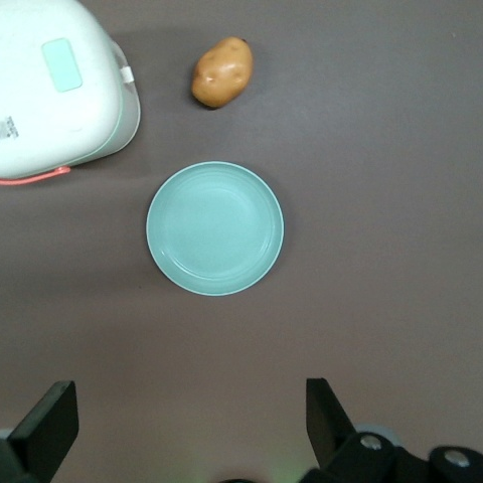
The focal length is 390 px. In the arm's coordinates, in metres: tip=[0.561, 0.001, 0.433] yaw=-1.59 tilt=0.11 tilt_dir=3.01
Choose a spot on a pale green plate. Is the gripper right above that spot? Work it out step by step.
Pale green plate: at (213, 223)
Going straight down, the gripper lands at: (218, 209)
Gap right in the image ~ -0.008 m
Gap up in the image ~ -0.022 m
Image right, in the arm's axes = (cos(yaw), sin(yaw)) = (cos(-1.59), sin(-1.59)) = (-0.019, -1.000)
Image up, in the arm's axes = (-sin(yaw), cos(yaw)) = (1.000, -0.019)
Move = gap right * image right + gap up * image up = -0.008 * (-0.019, -1.000) + (-0.022) * (1.000, -0.019) = (-0.022, 0.008) m
New position = tip + move = (0.561, 0.001) + (-0.022, 0.008) = (0.539, 0.009) m
Length of the move = sqrt((-0.022)**2 + 0.008**2) = 0.023 m
Lined up (within 0.02 m)? 0.023 >= 0.02, so no
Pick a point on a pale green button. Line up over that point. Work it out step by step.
Pale green button: at (57, 50)
Going straight down, the gripper lands at: (218, 209)
Gap right in the image ~ -0.140 m
Gap up in the image ~ 0.180 m
Image right, in the arm's axes = (cos(yaw), sin(yaw)) = (cos(-1.59), sin(-1.59)) = (-0.019, -1.000)
Image up, in the arm's axes = (-sin(yaw), cos(yaw)) = (1.000, -0.019)
Move = gap right * image right + gap up * image up = -0.140 * (-0.019, -1.000) + 0.180 * (1.000, -0.019) = (0.183, 0.137) m
New position = tip + move = (0.561, 0.001) + (0.183, 0.137) = (0.744, 0.138) m
Length of the move = sqrt(0.183**2 + 0.137**2) = 0.229 m
Already lined up (within 0.02 m)? 0.229 >= 0.02, so no
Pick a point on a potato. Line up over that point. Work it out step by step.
Potato: at (222, 70)
Going straight down, the gripper lands at: (218, 209)
Gap right in the image ~ 0.012 m
Gap up in the image ~ 0.181 m
Image right, in the arm's axes = (cos(yaw), sin(yaw)) = (cos(-1.59), sin(-1.59)) = (-0.019, -1.000)
Image up, in the arm's axes = (-sin(yaw), cos(yaw)) = (1.000, -0.019)
Move = gap right * image right + gap up * image up = 0.012 * (-0.019, -1.000) + 0.181 * (1.000, -0.019) = (0.181, -0.015) m
New position = tip + move = (0.561, 0.001) + (0.181, -0.015) = (0.742, -0.014) m
Length of the move = sqrt(0.181**2 + (-0.015)**2) = 0.182 m
Already lined up (within 0.02 m)? 0.182 >= 0.02, so no
